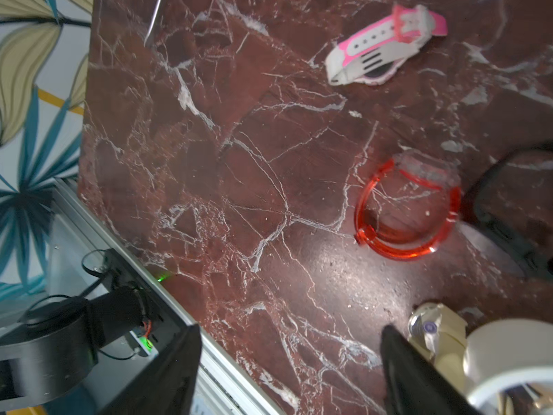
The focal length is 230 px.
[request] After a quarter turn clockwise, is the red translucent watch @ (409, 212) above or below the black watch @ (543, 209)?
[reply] Above.
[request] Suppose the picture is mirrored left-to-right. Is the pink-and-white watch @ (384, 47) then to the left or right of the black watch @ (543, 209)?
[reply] Right.
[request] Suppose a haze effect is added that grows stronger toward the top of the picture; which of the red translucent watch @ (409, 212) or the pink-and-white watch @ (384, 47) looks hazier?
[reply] The pink-and-white watch.
